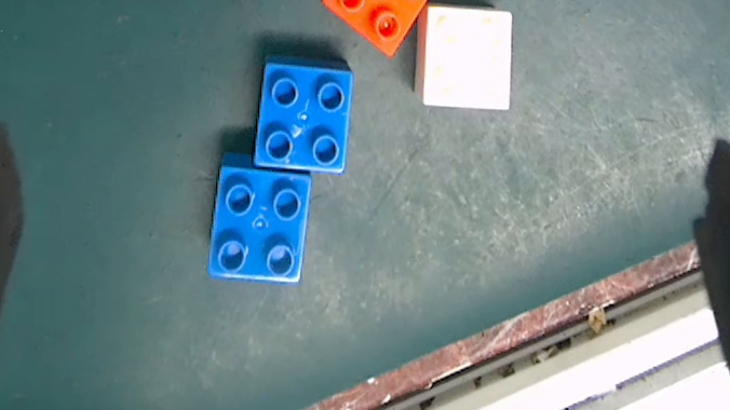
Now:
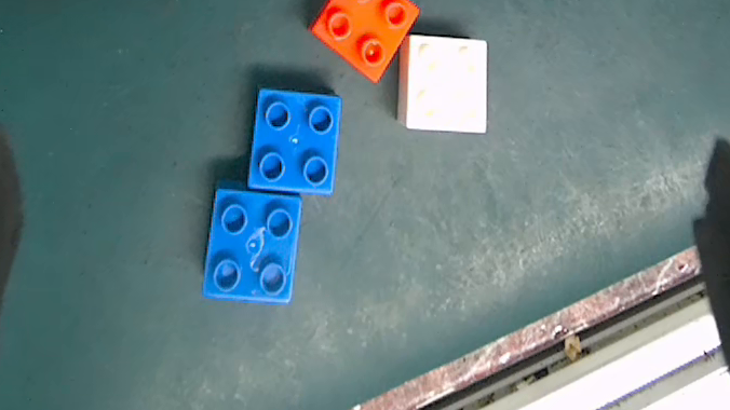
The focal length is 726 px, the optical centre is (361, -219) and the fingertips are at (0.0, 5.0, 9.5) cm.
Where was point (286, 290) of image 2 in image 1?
[294, 270]
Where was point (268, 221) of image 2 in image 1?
[275, 200]
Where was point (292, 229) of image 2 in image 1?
[300, 208]
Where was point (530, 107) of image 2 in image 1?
[558, 78]
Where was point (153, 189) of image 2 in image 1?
[158, 159]
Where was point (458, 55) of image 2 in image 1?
[479, 28]
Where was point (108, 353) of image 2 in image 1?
[114, 324]
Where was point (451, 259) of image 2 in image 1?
[471, 234]
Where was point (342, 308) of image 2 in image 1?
[355, 282]
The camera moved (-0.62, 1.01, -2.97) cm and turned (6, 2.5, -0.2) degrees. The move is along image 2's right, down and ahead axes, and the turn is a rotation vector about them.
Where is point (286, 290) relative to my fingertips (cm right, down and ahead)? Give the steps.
Same point in image 1: (294, 270)
Lens distortion: small
Corrected for the turn = (294, 270) rotated by (-6, -2.5, 0.2) degrees = (253, 392)
Disparity in y = 392 - 290 = 102 px
Pixels from centre = 392 - (-219) = 611 px
Depth = (focal length * move down - pixels from centre * move ahead) / disparity = (726 * 1.01 - 611 * (-2.97)) / 102 = (733.26 - (-1814.67)) / 102 = 2547.93 / 102 = 25.0 cm
Right of the camera ≈ -2.6 cm
Down from the camera ≈ 16.5 cm
From the fingertips = (right, down, depth) - fingertips = (-2.6, 16.5, 25.0) - (0.0, 5.0, 9.5) = (-2.6, 11.5, 15.5) cm
Would the fingertips close on that exact spot? no
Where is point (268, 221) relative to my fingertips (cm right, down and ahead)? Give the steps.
Same point in image 1: (275, 200)
Lens distortion: small
Corrected for the turn = (275, 200) rotated by (-6, -2.5, 0.2) degrees = (234, 311)
Disparity in y = 311 - 221 = 90 px
Pixels from centre = 311 - (-219) = 530 px
Depth = (focal length * move down - pixels from centre * move ahead) / disparity = (726 * 1.01 - 530 * (-2.97)) / 90 = (733.26 - (-1574.1)) / 90 = 2307.36 / 90 = 25.6 cm
Right of the camera ≈ -3.3 cm
Down from the camera ≈ 14.6 cm
From the fingertips = (right, down, depth) - fingertips = (-3.3, 14.6, 25.6) - (0.0, 5.0, 9.5) = (-3.3, 9.6, 16.1) cm
Would the fingertips close on that exact spot? no
